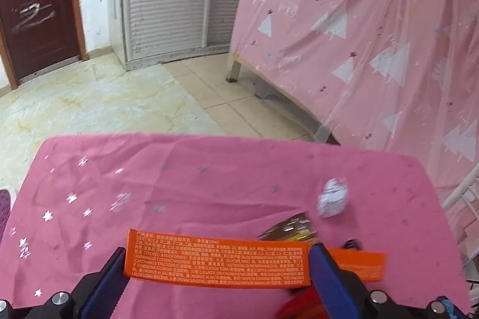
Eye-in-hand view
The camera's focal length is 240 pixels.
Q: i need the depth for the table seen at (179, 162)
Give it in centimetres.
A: ~24.7 cm
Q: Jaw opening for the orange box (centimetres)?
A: ~2.3 cm
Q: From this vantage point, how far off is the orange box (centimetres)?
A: ~10.2 cm
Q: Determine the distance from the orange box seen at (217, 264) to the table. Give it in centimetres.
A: ~16.2 cm
